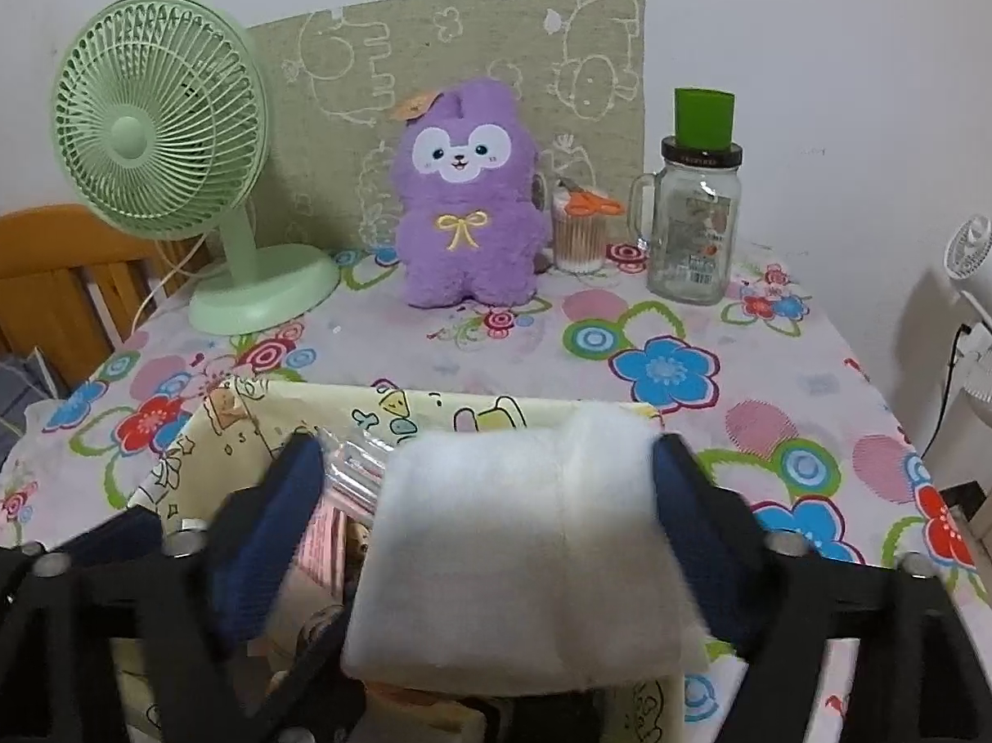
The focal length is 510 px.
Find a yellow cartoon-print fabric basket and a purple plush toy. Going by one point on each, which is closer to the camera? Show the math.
Yellow cartoon-print fabric basket: at (456, 403), depth ~ 19.6 cm
Purple plush toy: at (469, 206), depth ~ 42.7 cm
Depths: 19.6 < 42.7
Closer: yellow cartoon-print fabric basket
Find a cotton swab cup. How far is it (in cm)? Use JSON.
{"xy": [581, 239], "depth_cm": 47.7}
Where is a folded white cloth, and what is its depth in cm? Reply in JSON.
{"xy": [522, 542], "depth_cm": 10.3}
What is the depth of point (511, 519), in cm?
10.8
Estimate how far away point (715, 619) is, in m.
0.066
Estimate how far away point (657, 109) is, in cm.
48.0
